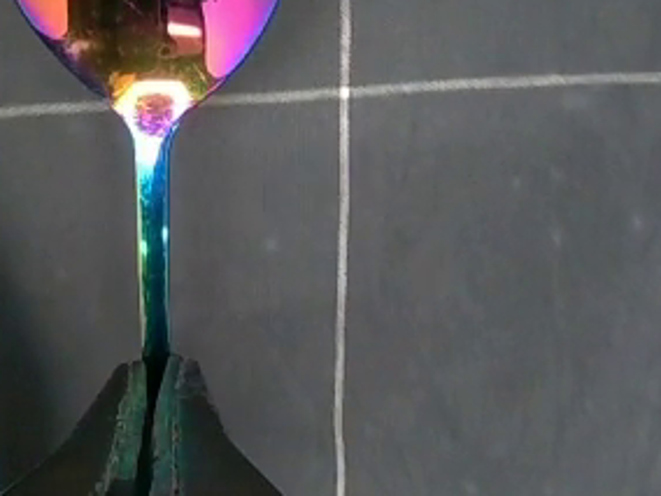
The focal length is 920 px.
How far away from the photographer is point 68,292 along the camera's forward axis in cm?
15.4

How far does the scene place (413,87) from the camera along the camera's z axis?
154 mm

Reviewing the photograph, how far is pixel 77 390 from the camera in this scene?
15.9cm

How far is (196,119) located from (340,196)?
0.090ft

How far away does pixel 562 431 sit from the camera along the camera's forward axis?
174 millimetres

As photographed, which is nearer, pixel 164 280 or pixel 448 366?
pixel 164 280

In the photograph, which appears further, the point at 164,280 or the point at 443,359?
the point at 443,359

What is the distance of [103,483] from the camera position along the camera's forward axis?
0.09 m

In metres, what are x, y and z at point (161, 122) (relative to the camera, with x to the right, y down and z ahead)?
(-0.022, -0.017, 0.121)

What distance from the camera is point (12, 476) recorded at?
16.0 cm

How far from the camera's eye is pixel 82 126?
0.15m

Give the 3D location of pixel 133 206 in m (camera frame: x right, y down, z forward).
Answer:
(-0.033, -0.007, 0.152)

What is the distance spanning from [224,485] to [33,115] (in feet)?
0.26

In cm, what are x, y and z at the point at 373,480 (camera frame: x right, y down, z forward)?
(0.8, 4.3, 17.1)

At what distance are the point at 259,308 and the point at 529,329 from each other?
48 millimetres

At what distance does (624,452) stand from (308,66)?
0.300ft

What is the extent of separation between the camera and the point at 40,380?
0.16 meters

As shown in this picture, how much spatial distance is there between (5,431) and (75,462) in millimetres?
68

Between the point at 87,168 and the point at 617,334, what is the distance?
0.318ft

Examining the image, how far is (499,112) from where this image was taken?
0.516 feet
